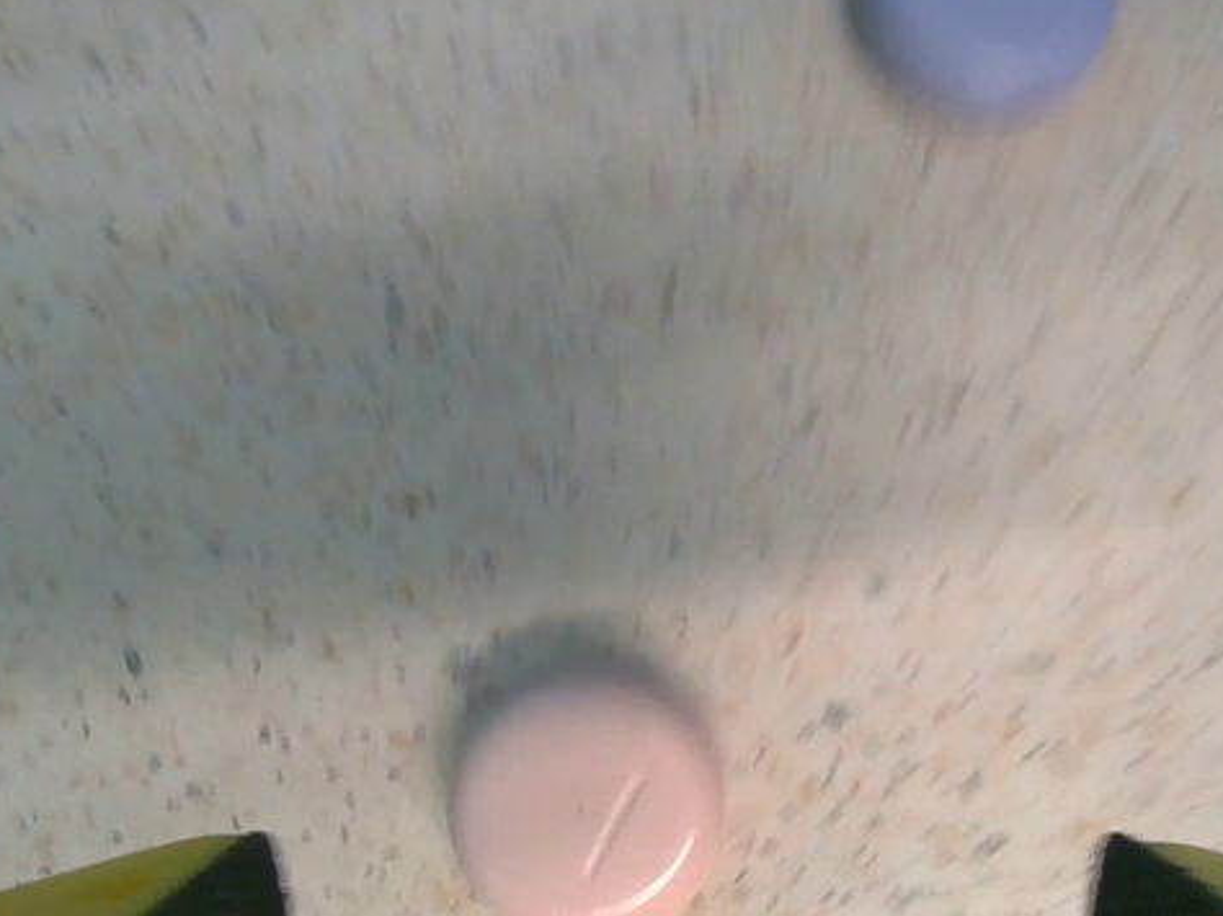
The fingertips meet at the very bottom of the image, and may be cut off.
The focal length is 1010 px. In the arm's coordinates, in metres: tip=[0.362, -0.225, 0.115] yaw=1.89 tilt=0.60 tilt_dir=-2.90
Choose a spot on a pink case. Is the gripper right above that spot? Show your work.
Pink case: pixel (584, 780)
Where the gripper would land: (662, 770)
Error right in the picture ~ -0.014 m
Error up in the picture ~ -0.002 m
Picture right, in the arm's axes = (cos(yaw), sin(yaw)) = (cos(1.89), sin(1.89)) = (-0.314, 0.949)
Picture up, in the arm's axes = (-sin(yaw), cos(yaw)) = (-0.949, -0.314)
Move = error right * picture right + error up * picture up = -0.014 * (-0.314, 0.949) + (-0.002) * (-0.949, -0.314) = (0.006, -0.013) m
Target = tip + move = (0.362, -0.225) + (0.006, -0.013) = (0.368, -0.238) m
Distance to move = sqrt(0.006**2 + (-0.013)**2) = 0.014 m
Lined up (within 0.02 m)? 0.014 < 0.02, so yes
